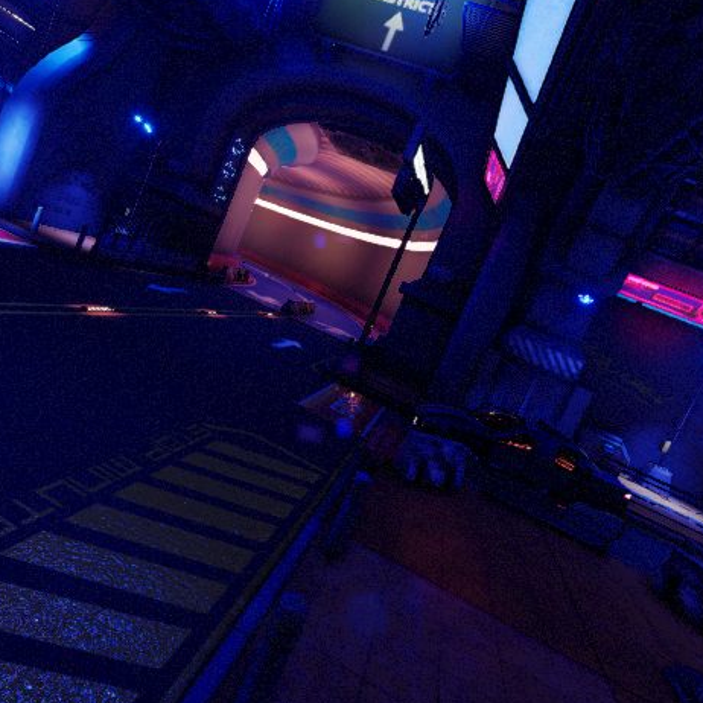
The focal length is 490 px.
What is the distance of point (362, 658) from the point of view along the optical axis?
15.6 ft

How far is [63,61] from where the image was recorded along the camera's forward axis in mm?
18379

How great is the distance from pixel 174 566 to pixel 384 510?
3.78 metres

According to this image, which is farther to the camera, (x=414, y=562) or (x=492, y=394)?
(x=492, y=394)

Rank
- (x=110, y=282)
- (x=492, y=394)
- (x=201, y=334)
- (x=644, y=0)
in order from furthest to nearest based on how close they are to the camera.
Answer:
(x=492, y=394) → (x=110, y=282) → (x=201, y=334) → (x=644, y=0)

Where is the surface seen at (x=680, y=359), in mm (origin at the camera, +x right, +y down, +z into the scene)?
(13743, 269, 21146)

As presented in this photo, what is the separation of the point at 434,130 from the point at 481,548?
63.9ft

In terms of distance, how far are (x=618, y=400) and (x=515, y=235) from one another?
28.1 feet

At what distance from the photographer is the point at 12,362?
25.3 feet

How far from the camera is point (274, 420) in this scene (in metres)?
10.4

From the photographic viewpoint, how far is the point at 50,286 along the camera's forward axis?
12.8 m

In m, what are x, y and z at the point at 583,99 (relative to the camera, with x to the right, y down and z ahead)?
(7.43, -8.15, 15.54)

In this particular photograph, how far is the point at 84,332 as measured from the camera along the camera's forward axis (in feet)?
34.5

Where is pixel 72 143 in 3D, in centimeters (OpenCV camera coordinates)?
(-1238, -921, 2042)

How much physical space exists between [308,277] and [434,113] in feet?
128

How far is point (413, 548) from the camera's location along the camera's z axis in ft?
23.7

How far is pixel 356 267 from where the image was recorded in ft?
174

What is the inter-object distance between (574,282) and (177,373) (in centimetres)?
1512

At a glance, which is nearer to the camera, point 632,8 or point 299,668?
point 299,668

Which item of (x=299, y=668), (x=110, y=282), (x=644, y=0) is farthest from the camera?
(x=110, y=282)

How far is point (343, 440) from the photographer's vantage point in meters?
11.0

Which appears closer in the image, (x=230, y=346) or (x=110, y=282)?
(x=230, y=346)

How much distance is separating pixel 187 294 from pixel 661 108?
18.6 m
